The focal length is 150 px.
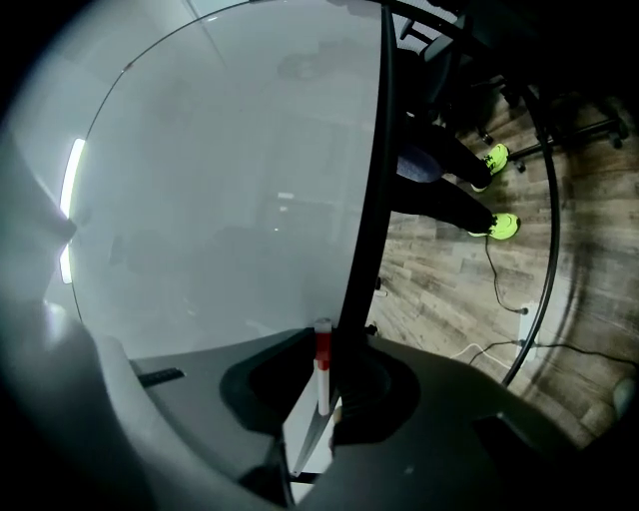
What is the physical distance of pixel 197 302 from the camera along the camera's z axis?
4.65 inches

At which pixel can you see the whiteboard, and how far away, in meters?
(220, 180), 0.097 meters

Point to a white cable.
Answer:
[486,354]

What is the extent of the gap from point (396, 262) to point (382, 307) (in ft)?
1.978

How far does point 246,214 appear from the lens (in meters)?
0.105

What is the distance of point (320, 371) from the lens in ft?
0.341

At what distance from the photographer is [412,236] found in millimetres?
1403

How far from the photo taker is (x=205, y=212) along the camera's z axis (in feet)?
0.326

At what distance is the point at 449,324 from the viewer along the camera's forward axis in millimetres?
740

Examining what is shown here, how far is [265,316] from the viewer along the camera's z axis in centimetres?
11.3

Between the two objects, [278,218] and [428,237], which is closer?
[278,218]

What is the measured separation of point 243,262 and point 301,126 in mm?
111

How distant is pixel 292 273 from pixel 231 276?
49 millimetres

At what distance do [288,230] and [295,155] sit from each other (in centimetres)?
5.6

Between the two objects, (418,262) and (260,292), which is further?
(418,262)

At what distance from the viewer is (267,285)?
0.370 ft

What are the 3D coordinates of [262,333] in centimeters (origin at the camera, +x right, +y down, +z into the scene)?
(-5.0, 6.7, 11.5)

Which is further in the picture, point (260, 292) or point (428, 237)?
point (428, 237)

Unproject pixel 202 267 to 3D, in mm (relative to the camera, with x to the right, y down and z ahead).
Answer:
(-96, 11, 103)
